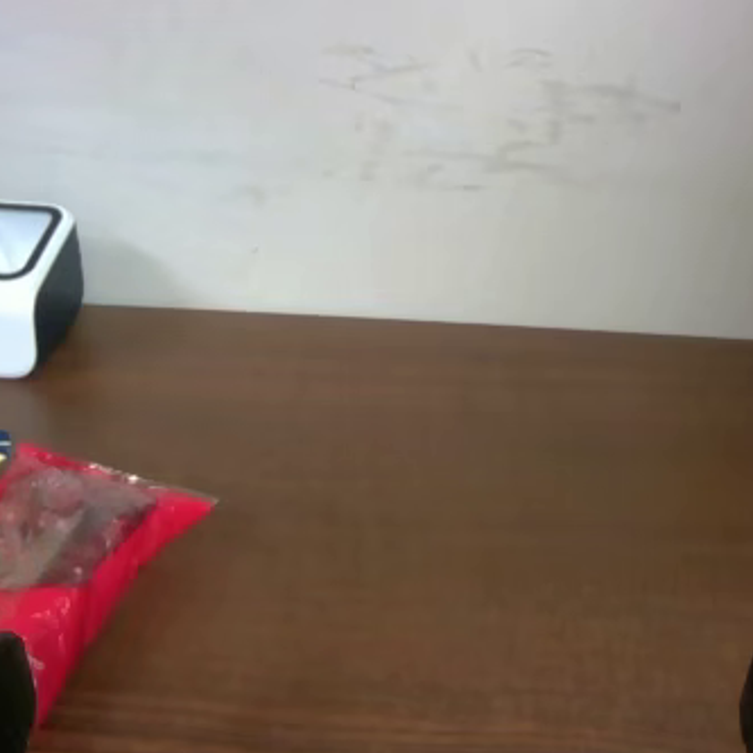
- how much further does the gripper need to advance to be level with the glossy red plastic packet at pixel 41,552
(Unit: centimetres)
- 18.3 cm
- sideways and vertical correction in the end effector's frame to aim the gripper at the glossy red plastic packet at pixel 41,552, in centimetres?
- left by 14.6 cm, then down by 11.5 cm
